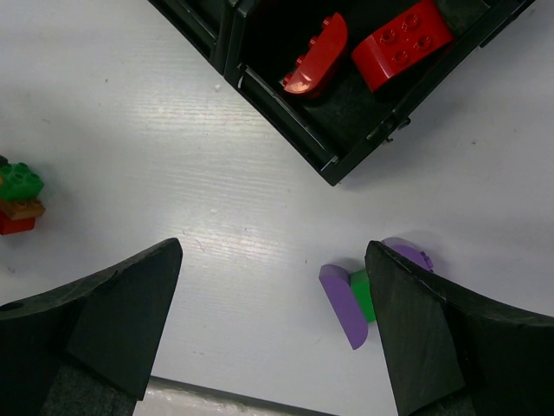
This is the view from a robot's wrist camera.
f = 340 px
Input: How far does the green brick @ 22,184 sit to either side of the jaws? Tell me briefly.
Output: Just about 24.0 cm left.
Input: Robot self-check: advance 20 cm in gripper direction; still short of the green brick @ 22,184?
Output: no
